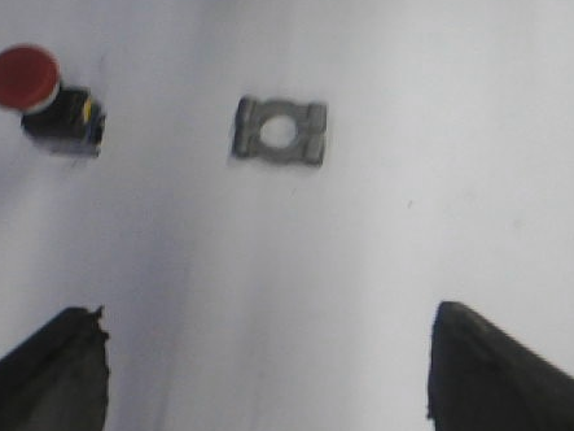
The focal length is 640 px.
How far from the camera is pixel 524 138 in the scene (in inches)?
14.44

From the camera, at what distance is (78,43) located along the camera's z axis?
401mm

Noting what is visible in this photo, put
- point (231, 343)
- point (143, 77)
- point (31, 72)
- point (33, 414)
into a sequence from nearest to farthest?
point (33, 414) < point (31, 72) < point (231, 343) < point (143, 77)

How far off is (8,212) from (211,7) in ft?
0.587

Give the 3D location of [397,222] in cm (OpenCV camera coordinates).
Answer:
(6.0, 0.4, 35.5)

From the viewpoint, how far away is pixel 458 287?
0.342m

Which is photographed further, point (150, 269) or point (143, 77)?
point (143, 77)

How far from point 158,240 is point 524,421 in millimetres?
295

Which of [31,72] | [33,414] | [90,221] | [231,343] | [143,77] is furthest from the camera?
[143,77]

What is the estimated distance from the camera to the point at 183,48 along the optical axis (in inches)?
15.66

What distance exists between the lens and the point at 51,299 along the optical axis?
0.350m

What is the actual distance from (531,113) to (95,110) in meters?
0.249

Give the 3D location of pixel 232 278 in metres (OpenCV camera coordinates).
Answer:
(-0.030, 0.034, 0.349)

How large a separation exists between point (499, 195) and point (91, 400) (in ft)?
0.962

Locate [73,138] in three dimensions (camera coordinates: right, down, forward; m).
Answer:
(-0.119, -0.043, 0.350)

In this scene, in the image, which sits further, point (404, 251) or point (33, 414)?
point (404, 251)

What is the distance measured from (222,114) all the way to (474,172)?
149mm

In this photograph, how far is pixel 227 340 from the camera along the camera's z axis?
33.8 centimetres

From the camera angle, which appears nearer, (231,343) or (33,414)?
(33,414)

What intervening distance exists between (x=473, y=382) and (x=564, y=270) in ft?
0.893

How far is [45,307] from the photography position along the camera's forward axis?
1.142 ft

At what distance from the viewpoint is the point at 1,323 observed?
13.64 inches

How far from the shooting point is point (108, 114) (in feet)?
1.261
